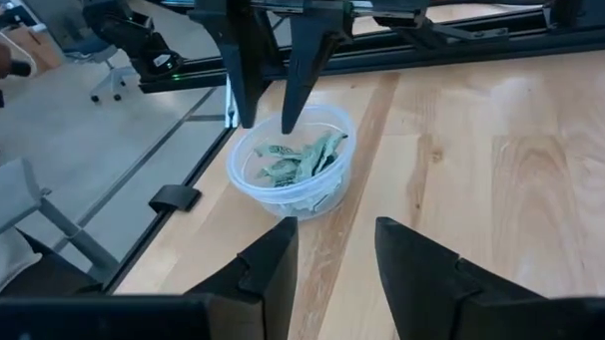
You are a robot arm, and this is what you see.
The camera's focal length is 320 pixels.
Quick check: how far is the cup at pixel (283, 196) from the spot at pixel (94, 166)? Give it in feet. Leave out the unit.

8.6

Which of the spot at pixel (49, 141) and the cup at pixel (283, 196) is at the front, depth-wise?

cup at pixel (283, 196)

For the spot at pixel (79, 26) and the spot at pixel (491, 117), whose distance to the camera is larger?

spot at pixel (79, 26)

How far would I have to move to get from the spot at pixel (533, 29) to the spot at pixel (116, 119) in a straight line? Give it in feet. Leave out the unit.

10.6

Depth to the spot at pixel (94, 166), please. Give it in feet. Leave out the unit.

7.7

